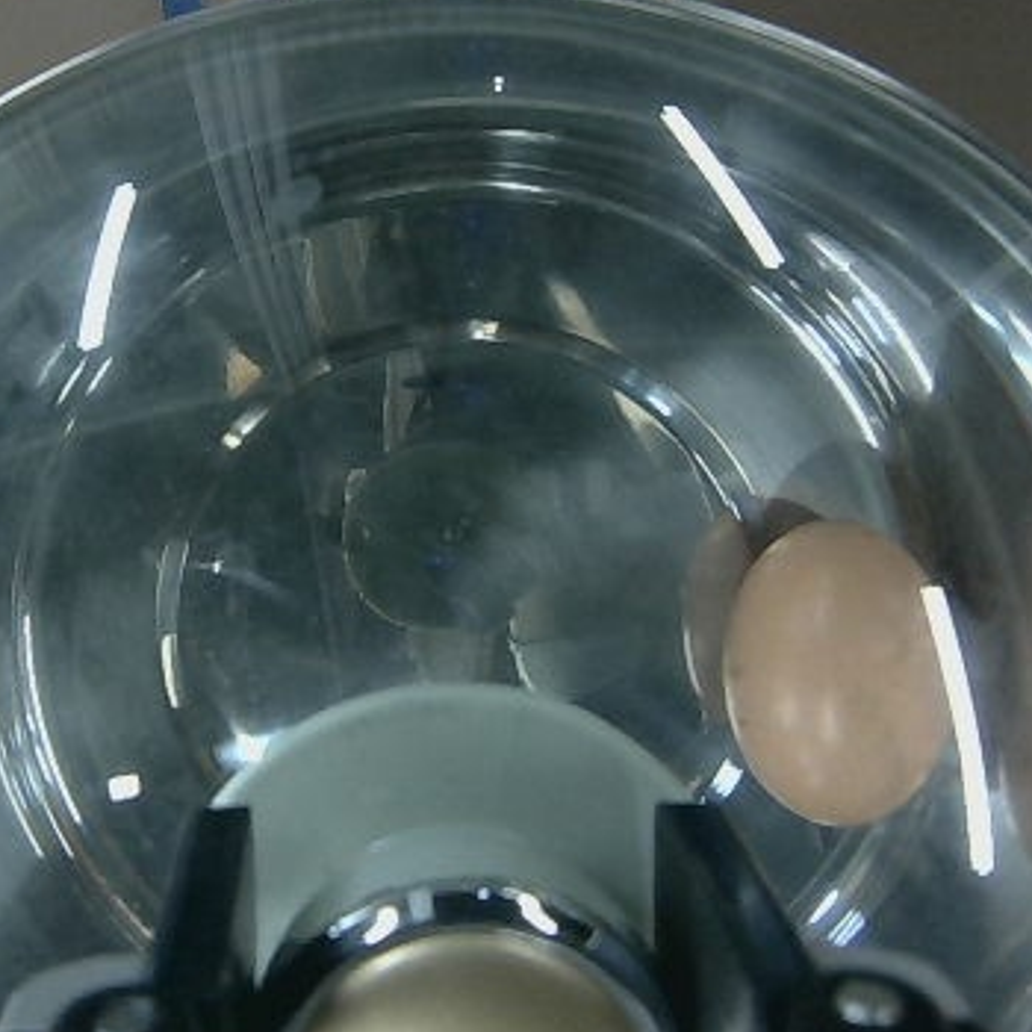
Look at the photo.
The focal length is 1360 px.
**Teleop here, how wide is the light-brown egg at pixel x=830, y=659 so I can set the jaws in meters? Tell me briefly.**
My estimate is 0.039 metres.

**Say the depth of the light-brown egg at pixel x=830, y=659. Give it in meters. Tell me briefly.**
I'd estimate 0.256 metres.

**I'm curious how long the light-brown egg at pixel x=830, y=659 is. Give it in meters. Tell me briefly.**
close to 0.057 metres

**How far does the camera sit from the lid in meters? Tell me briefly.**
It's 0.286 metres away.

